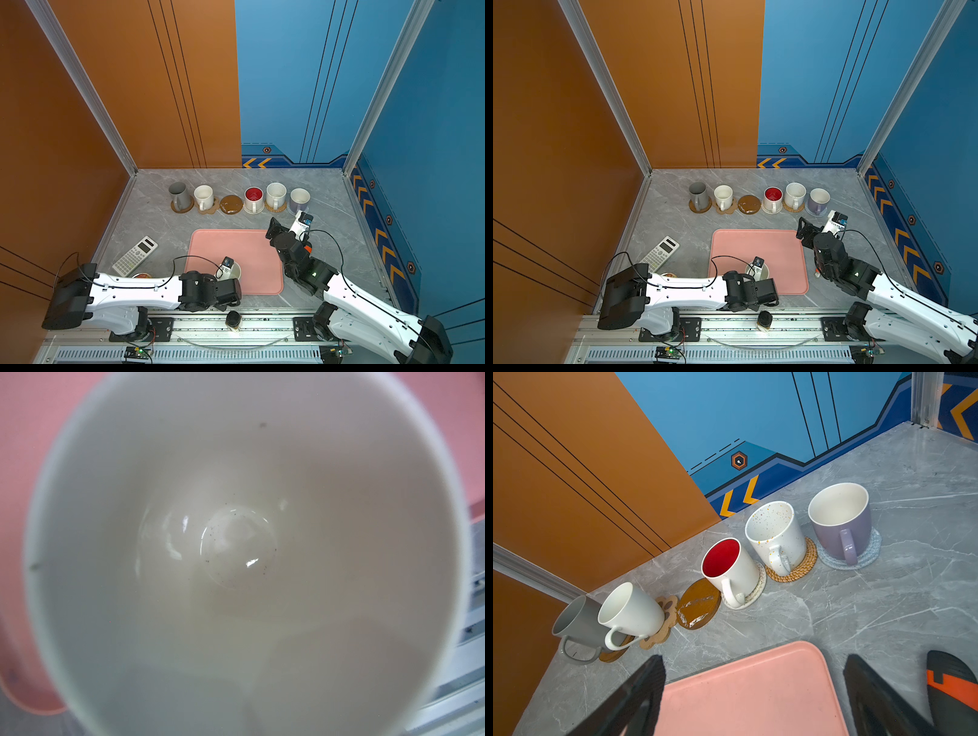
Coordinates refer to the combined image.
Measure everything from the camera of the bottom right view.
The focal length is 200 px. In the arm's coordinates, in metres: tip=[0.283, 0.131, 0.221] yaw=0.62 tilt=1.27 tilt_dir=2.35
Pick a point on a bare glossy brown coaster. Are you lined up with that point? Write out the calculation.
Bare glossy brown coaster: pixel (698, 604)
Spot straight below the gripper: (840, 717)
Offset right in the image ≈ -0.237 m
Offset up in the image ≈ 0.191 m
Image right, in the arm's axes = (cos(yaw), sin(yaw)) = (cos(0.62), sin(0.62)) = (0.814, 0.581)
Image up, in the arm's axes = (-sin(yaw), cos(yaw)) = (-0.581, 0.814)
Move = offset right * image right + offset up * image up = -0.237 * (0.814, 0.581) + 0.191 * (-0.581, 0.814) = (-0.304, 0.018) m
New position = tip + move = (0.283, 0.131) + (-0.304, 0.018) = (-0.021, 0.149) m
Distance to move = sqrt((-0.304)^2 + 0.018^2) = 0.305 m
Lined up (within 0.02 m)? 0.305 >= 0.02, so no
